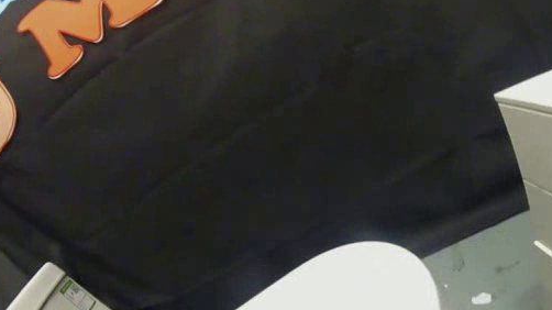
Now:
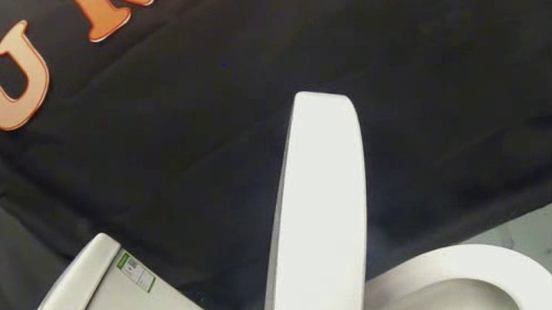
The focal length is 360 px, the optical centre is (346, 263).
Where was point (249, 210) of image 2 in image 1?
[201, 235]
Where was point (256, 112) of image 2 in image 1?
[200, 144]
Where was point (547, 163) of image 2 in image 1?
[500, 179]
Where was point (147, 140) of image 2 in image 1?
[106, 170]
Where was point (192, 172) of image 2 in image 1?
[147, 199]
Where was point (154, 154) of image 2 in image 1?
[112, 183]
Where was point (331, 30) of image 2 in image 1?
[267, 59]
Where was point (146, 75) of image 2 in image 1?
[102, 109]
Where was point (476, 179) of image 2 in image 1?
[425, 199]
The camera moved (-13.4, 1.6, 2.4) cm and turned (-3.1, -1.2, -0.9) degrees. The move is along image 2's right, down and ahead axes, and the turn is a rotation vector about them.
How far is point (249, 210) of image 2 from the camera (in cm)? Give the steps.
Match in image 1: (201, 235)
Lens distortion: too large to triangulate
Estimated depth ≈ 101.4 cm
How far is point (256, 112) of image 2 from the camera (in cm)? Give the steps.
Match in image 1: (200, 144)
Lens distortion: too large to triangulate
Estimated depth ≈ 80.5 cm
